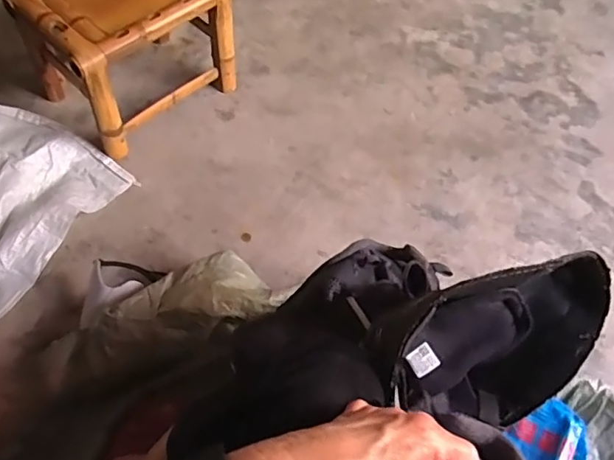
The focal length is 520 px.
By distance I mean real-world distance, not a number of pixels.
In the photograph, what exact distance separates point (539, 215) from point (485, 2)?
74.9cm

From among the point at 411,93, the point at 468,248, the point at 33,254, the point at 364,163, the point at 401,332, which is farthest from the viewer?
the point at 411,93

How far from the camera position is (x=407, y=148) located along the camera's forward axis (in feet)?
3.898

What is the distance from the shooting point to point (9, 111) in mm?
1073

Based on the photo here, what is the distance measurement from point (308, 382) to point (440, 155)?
34.02 inches

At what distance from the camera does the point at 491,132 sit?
1230mm

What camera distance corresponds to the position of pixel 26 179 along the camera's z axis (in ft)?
3.279

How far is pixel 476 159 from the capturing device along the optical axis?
1.172 m

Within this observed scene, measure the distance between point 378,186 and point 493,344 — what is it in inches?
24.73

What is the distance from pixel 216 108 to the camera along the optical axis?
1.202 metres

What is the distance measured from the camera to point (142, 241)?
0.987 metres

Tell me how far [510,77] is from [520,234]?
491 mm

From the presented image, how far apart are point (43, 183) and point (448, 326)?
85.6 cm

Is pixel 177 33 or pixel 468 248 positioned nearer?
pixel 468 248

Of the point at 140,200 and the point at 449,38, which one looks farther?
the point at 449,38

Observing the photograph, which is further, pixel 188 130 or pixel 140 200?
pixel 188 130

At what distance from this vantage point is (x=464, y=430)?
0.368 metres

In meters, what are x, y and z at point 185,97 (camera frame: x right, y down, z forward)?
(-0.284, -0.308, 1.190)

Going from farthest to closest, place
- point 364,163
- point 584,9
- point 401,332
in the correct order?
point 584,9 > point 364,163 > point 401,332

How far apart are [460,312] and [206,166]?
729mm

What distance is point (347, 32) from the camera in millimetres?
1393

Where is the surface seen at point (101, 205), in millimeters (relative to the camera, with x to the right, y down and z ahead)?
(-411, -49, 1007)

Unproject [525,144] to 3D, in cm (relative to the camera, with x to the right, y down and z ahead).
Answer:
(48.9, -19.4, 122.1)
